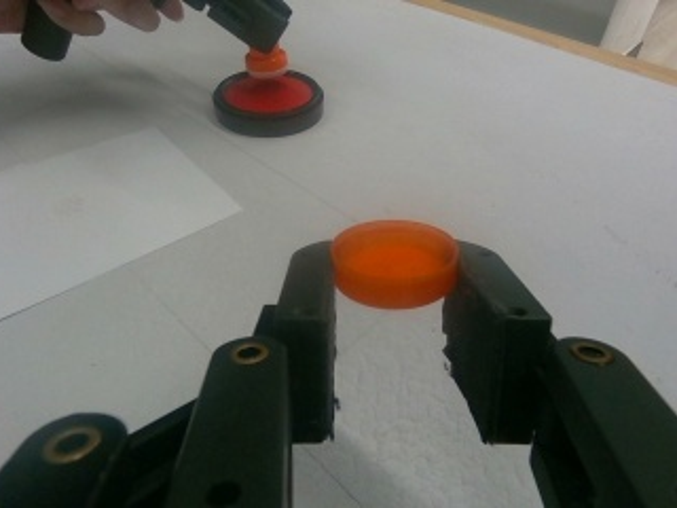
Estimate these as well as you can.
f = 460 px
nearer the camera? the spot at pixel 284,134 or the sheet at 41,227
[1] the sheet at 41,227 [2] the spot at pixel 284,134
[1]
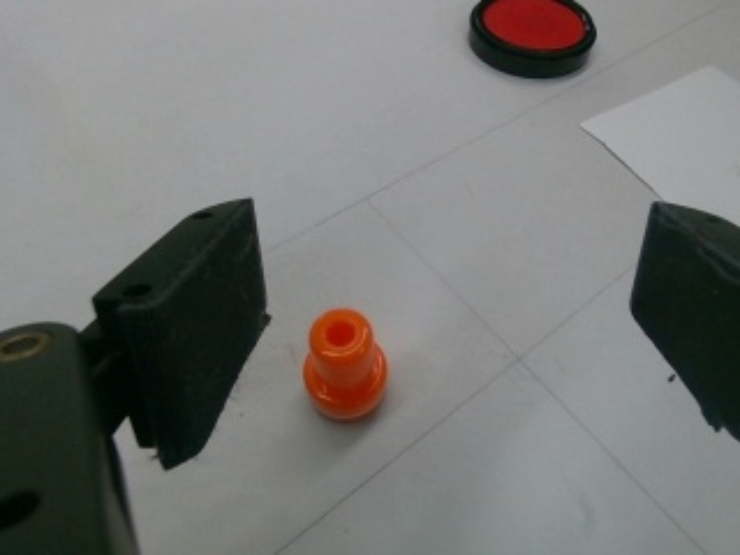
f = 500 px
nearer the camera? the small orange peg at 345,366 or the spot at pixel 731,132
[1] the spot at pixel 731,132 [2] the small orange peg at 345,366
[2]
